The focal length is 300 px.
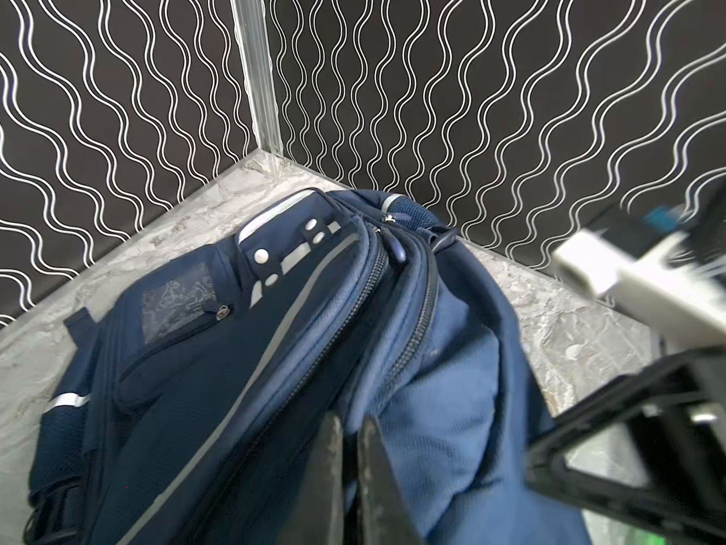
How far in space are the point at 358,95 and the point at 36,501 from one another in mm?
592

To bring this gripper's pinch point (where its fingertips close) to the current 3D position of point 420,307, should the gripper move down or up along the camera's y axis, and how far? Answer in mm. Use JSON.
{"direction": "up", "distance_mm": 34}

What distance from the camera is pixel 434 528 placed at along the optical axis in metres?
0.110

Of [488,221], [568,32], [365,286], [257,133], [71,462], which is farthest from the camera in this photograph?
[257,133]

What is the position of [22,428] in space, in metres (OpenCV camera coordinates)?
(-0.348, 0.150, 0.308)

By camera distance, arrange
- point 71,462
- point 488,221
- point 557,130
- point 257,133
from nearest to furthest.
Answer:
1. point 71,462
2. point 557,130
3. point 488,221
4. point 257,133

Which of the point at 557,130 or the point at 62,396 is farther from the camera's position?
the point at 557,130

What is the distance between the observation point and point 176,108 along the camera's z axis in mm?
454

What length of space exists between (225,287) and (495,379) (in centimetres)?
30.8

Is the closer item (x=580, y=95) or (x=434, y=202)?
(x=580, y=95)

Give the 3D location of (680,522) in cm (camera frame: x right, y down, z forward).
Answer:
(13.5, 9.9, 13.6)

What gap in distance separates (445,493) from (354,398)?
48mm

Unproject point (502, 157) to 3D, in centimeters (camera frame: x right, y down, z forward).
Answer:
(20.3, -15.7, 44.5)

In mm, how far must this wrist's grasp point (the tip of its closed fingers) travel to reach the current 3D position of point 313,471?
27

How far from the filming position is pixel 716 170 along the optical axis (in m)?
0.336

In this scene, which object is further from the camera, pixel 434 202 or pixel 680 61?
pixel 434 202

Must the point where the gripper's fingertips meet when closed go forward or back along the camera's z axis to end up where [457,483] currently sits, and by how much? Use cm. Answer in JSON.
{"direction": "forward", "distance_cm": 1.9}

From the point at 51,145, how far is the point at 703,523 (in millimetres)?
593

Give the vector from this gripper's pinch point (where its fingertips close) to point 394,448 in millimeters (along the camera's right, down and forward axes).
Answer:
(13, 10, 13)

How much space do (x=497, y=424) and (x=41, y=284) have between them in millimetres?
545

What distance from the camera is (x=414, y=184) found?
552 millimetres

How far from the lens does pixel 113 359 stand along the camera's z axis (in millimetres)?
301

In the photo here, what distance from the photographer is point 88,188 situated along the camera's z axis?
39.3cm

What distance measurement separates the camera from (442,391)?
12.7cm

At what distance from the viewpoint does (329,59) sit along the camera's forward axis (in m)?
0.487

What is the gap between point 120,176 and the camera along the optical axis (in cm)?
42.3

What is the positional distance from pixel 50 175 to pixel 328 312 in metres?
0.439
